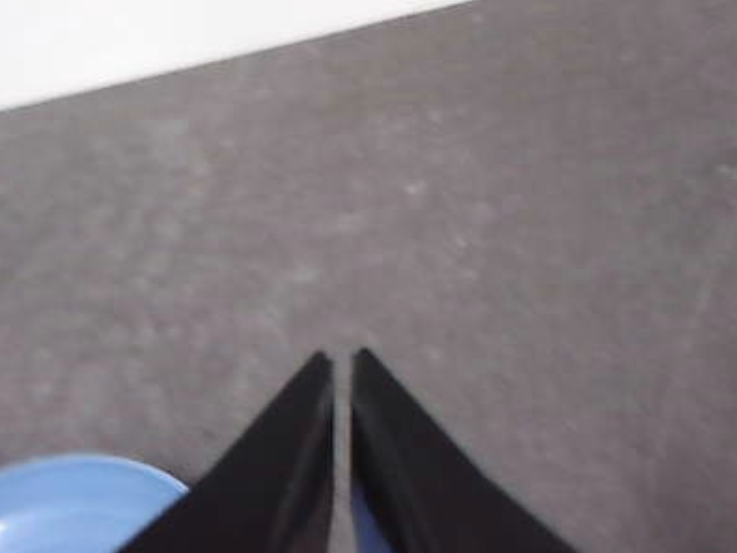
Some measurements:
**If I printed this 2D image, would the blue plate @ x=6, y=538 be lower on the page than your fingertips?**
yes

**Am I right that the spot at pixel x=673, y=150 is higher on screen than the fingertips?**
yes

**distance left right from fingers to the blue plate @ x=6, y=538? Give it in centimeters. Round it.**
left 13

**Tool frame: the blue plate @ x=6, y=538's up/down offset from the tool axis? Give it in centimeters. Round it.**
down 19

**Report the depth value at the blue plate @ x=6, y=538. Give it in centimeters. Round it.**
34

